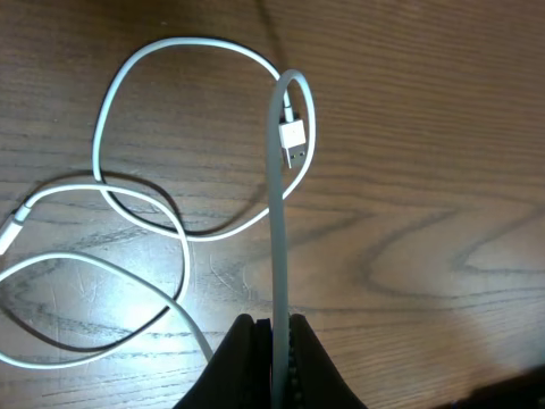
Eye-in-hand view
Question: Range to the surface at (338,316), in inches? Spell it out.
Answer: ten inches

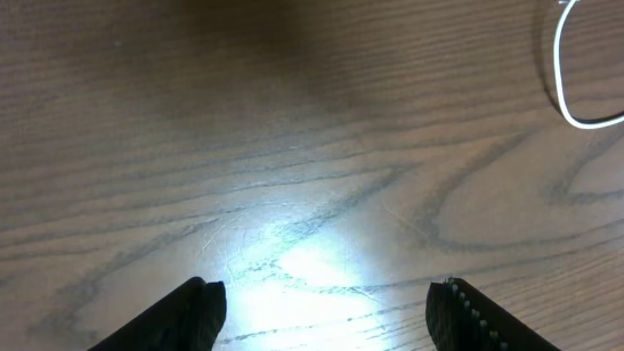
Question: Range to the surface at (607,317), in inches? Spell it out.
Answer: ten inches

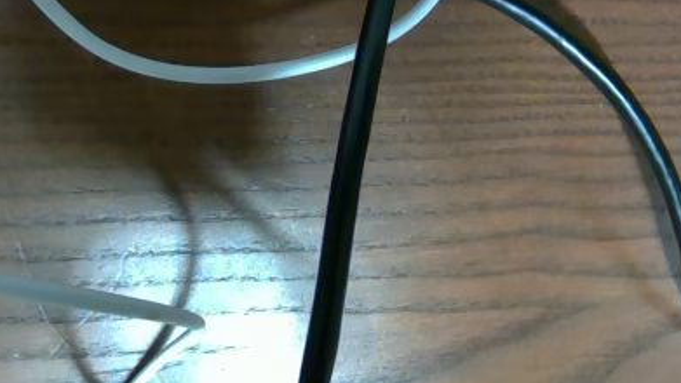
Question: Range to the surface at (408,329), in inches? Spell it out.
Answer: six inches

